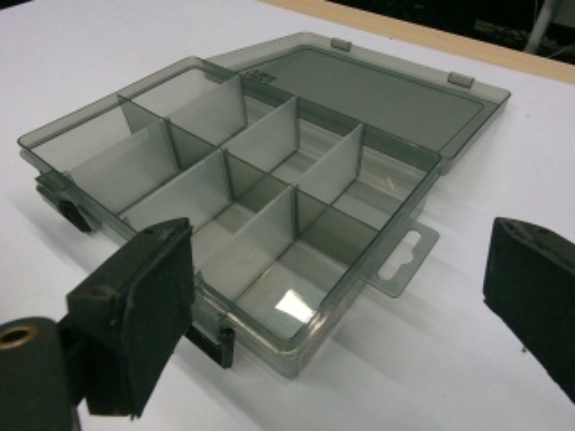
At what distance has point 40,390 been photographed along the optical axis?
0.050 m

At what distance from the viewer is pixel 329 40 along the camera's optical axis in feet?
1.223

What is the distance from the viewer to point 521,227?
8.5cm

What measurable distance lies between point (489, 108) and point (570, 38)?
1.747m

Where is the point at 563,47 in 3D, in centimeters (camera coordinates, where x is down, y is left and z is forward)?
(-69.8, -114.7, 155.5)

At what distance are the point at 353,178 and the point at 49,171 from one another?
0.167m

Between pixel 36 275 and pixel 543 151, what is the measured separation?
32.0 cm

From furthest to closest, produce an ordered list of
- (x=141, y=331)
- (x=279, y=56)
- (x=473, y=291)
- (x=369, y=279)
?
(x=279, y=56)
(x=473, y=291)
(x=369, y=279)
(x=141, y=331)

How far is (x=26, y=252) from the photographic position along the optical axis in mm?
221

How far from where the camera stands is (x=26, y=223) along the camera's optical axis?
0.774 ft

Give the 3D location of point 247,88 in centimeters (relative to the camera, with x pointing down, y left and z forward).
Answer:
(-8.6, 2.7, 26.7)

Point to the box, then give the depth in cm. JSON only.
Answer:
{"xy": [241, 180], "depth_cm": 21.5}

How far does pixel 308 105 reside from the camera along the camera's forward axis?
0.238 metres

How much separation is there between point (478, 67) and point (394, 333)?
10.82 inches

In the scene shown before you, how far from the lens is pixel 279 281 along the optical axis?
19.9cm

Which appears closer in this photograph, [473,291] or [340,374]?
[340,374]

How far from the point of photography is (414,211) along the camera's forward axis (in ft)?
0.674

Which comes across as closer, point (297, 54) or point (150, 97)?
point (150, 97)
